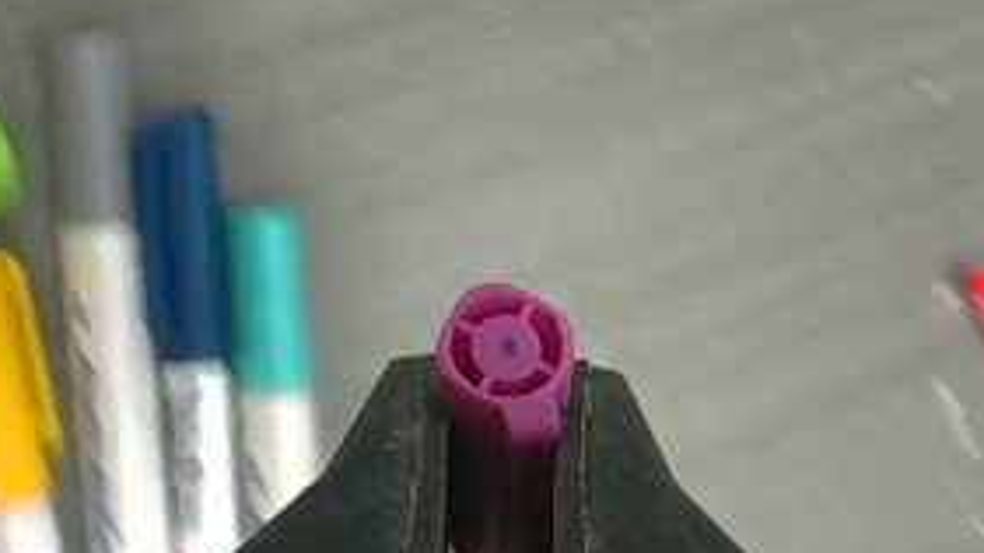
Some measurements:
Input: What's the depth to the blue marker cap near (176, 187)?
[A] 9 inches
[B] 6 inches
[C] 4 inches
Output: [A]
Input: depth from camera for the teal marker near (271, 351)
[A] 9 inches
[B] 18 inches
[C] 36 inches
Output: [A]
